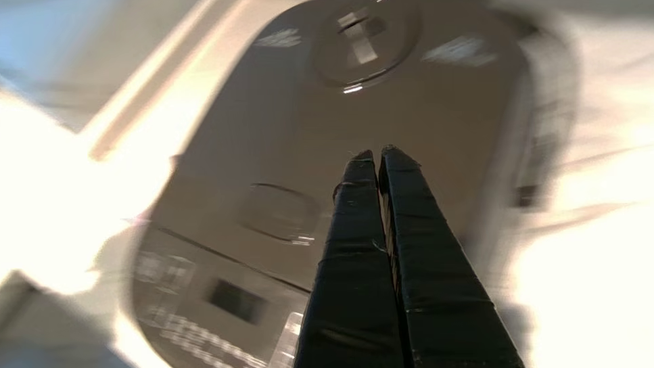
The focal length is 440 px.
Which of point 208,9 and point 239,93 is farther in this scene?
point 208,9

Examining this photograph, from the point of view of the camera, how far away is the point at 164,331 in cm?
26.6

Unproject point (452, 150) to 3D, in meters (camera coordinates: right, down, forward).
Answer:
(0.074, -0.019, 0.252)

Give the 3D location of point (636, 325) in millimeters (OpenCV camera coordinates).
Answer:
(250, 114, 336)

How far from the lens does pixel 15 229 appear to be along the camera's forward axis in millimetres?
687

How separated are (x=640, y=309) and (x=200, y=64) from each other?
704mm

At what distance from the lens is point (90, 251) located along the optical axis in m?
0.611

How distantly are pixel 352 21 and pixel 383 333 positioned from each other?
292mm

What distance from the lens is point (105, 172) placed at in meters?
0.689

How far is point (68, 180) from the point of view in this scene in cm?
70.9

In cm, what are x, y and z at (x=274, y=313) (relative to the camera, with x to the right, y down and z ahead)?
(-2.9, 7.3, 24.6)

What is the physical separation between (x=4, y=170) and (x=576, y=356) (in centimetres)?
90.2

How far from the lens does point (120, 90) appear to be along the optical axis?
2.393 feet

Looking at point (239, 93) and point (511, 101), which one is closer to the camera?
point (511, 101)

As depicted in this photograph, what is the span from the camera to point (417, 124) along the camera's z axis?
0.266 metres

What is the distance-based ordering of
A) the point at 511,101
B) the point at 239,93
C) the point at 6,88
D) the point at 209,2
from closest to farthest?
the point at 511,101, the point at 239,93, the point at 6,88, the point at 209,2

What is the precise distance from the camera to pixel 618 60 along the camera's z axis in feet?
1.492

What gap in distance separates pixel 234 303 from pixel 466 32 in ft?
0.750

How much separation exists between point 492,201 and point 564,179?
0.221 metres

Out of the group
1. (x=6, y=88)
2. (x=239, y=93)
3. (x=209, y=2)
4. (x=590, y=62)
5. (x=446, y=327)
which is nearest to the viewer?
(x=446, y=327)

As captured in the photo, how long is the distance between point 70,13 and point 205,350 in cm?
59.5

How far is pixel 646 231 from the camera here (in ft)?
1.200

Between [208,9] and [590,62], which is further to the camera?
[208,9]
